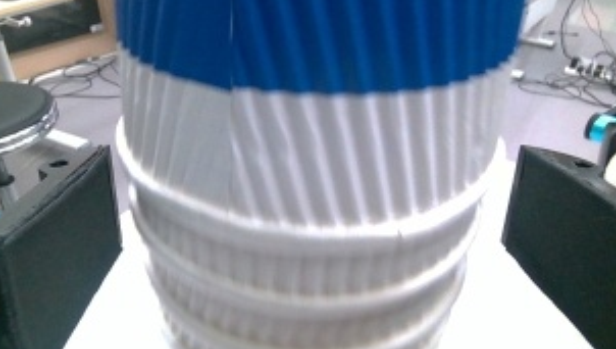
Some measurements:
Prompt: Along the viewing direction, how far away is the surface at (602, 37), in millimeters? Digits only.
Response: 3073

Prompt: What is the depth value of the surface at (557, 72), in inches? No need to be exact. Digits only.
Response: 105

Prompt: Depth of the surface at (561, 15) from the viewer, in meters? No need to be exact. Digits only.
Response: 3.33

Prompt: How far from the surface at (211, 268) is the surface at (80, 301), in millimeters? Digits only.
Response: 47

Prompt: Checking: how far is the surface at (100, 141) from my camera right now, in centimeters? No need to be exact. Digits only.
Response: 178

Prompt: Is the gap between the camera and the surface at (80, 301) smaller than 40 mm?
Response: No.

